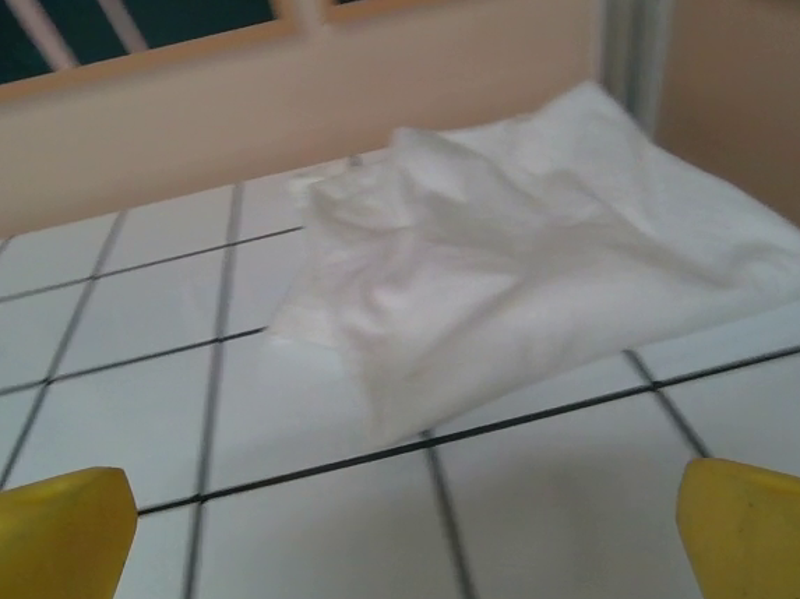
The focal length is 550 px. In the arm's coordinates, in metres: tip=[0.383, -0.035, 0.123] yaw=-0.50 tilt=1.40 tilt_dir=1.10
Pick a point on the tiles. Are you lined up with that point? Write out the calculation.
Tiles: pixel (559, 508)
Where the gripper would land if lowered vertically: below the picture
Error right in the picture ~ 0.040 m
Error up in the picture ~ 0.061 m
Picture right, in the arm's axes = (cos(yaw), sin(yaw)) = (cos(-0.50), sin(-0.50)) = (0.878, -0.479)
Picture up, in the arm's axes = (-sin(yaw), cos(yaw)) = (0.479, 0.878)
Move = error right * picture right + error up * picture up = 0.040 * (0.878, -0.479) + 0.061 * (0.479, 0.878) = (0.064, 0.034) m
New position = tip + move = (0.383, -0.035) + (0.064, 0.034) = (0.447, -0.001) m
Distance to move = sqrt(0.064**2 + 0.034**2) = 0.072 m
Lined up (within 0.02 m)? 0.072 >= 0.02, so no
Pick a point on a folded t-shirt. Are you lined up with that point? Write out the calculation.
Folded t-shirt: pixel (531, 271)
Where the gripper would land if lowered vertically: below the picture
Error right in the picture ~ 0.052 m
Error up in the picture ~ 0.164 m
Picture right, in the arm's axes = (cos(yaw), sin(yaw)) = (cos(-0.50), sin(-0.50)) = (0.878, -0.479)
Picture up, in the arm's axes = (-sin(yaw), cos(yaw)) = (0.479, 0.878)
Move = error right * picture right + error up * picture up = 0.052 * (0.878, -0.479) + 0.164 * (0.479, 0.878) = (0.124, 0.119) m
New position = tip + move = (0.383, -0.035) + (0.124, 0.119) = (0.507, 0.084) m
Distance to move = sqrt(0.124**2 + 0.119**2) = 0.172 m
Lined up (within 0.02 m)? 0.172 >= 0.02, so no
